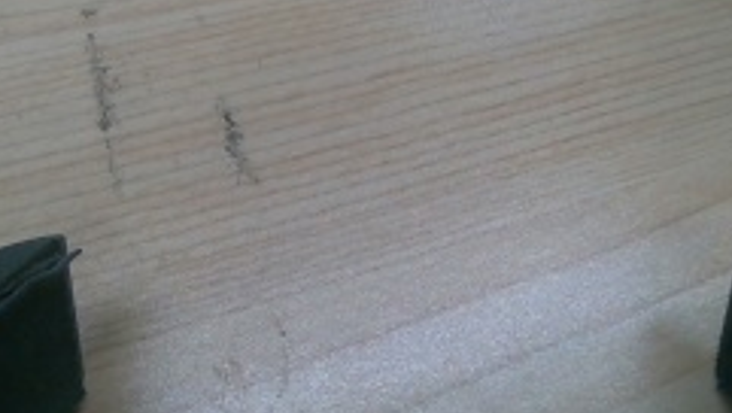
What's the camera's distance to pixel (x=153, y=44)?
124 mm
what is distance of pixel (x=448, y=393) to the camera
97 mm
Tell me how far into the scene pixel (x=472, y=323) sits, measured from the camera.
102 mm
What's the spatial distance between pixel (x=126, y=332) and pixel (x=663, y=259)?
86 mm
How far off is pixel (x=663, y=259) from whoever took this picture?
108 mm
If you measured straight from pixel (x=472, y=323) to pixel (x=420, y=286) with a ruler, what would you get?
10 mm
Looking at this photo, what's the depth of pixel (x=126, y=332)?
98 mm
